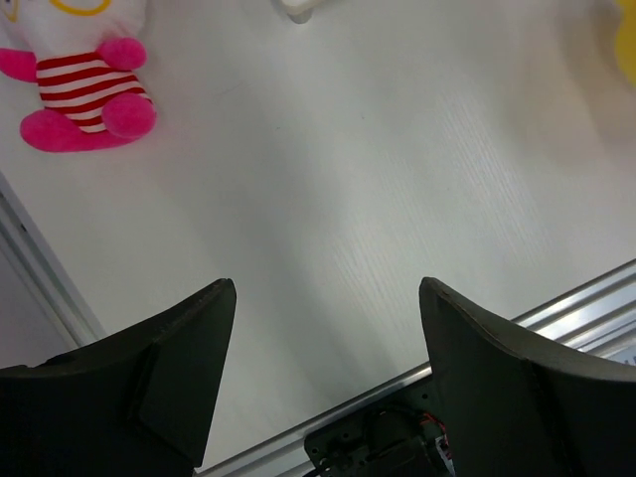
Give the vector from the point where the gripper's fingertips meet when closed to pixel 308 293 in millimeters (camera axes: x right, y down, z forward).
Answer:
(-17, 40, 270)

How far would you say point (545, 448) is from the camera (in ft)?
0.215

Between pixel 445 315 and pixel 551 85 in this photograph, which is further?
pixel 551 85

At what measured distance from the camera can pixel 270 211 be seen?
40.3 cm

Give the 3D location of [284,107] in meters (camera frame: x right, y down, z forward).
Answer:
(-0.038, -0.131, 0.388)

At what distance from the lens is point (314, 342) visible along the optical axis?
0.428m

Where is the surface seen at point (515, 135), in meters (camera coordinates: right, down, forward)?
(0.199, -0.107, 0.399)

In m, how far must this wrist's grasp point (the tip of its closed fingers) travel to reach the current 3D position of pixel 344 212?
0.262

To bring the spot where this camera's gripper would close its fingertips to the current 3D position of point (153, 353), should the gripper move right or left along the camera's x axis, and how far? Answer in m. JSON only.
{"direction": "left", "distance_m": 0.037}

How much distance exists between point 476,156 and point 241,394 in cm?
36.3

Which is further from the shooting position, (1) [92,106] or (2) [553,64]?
(2) [553,64]

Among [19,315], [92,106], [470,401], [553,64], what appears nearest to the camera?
[470,401]

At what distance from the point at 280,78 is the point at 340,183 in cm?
12.0

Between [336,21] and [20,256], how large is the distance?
421 mm

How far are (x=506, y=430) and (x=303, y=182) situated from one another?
0.342 m

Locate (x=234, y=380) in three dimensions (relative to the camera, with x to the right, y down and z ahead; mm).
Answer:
(-99, 157, 432)

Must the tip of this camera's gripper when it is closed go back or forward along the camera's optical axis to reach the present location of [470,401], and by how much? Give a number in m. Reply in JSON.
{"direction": "back", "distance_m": 0.053}

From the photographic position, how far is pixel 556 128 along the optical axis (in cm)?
40.0

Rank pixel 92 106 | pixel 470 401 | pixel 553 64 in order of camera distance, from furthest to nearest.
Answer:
pixel 553 64
pixel 92 106
pixel 470 401

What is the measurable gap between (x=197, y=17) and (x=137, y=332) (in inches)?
14.70

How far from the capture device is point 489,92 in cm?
39.2

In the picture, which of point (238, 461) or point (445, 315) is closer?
point (445, 315)

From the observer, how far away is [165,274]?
0.410 m

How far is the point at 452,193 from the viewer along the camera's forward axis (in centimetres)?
40.7

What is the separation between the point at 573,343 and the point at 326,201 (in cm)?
32.6

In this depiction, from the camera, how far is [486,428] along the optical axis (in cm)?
8.6

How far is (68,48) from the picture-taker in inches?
11.94
